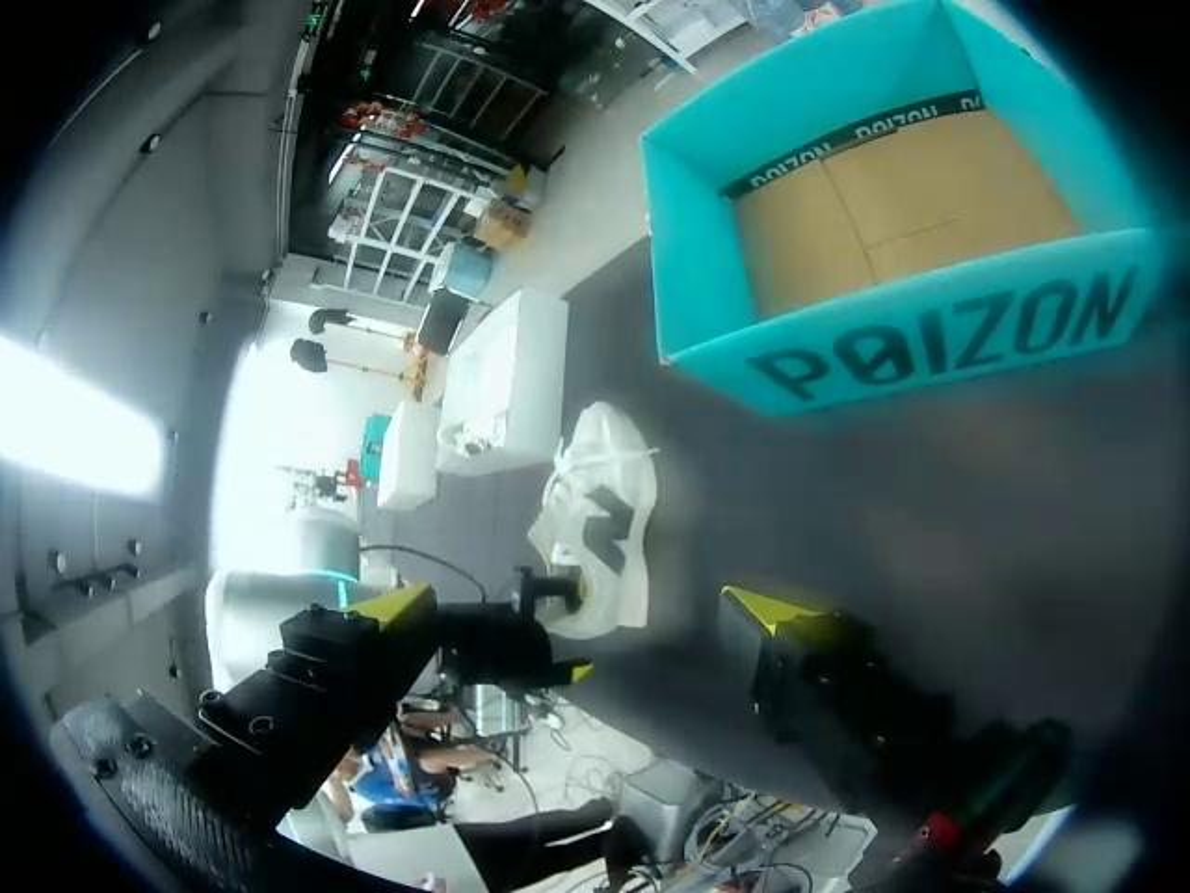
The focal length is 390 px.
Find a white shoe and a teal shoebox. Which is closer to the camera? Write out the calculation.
White shoe: pixel (599, 508), depth ≈ 42.3 cm
Teal shoebox: pixel (891, 359), depth ≈ 19.5 cm
Compare the depths: 19.5 < 42.3
Closer to the camera: teal shoebox
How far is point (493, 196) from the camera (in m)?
2.812
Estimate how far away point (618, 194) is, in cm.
198.9
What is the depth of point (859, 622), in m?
0.238
